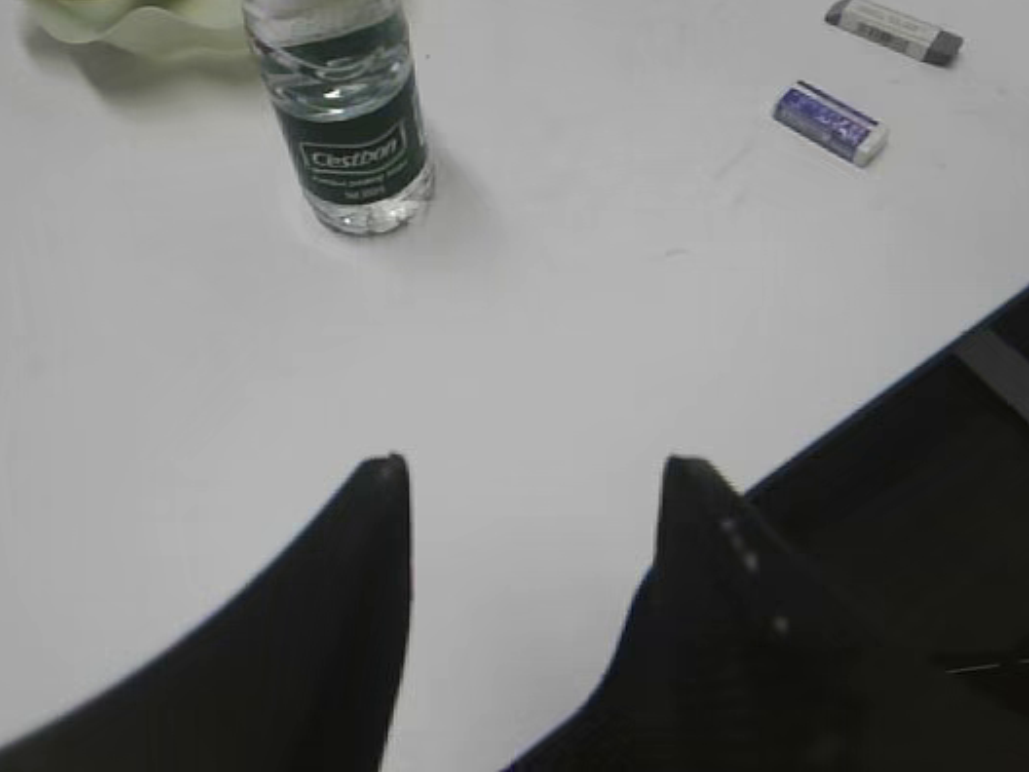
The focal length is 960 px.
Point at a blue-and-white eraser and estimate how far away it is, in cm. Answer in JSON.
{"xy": [854, 137], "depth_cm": 43.1}
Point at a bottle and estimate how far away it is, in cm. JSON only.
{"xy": [326, 26], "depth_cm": 33.0}
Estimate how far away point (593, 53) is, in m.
0.482
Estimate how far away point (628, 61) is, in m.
0.478
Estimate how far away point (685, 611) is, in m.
0.102
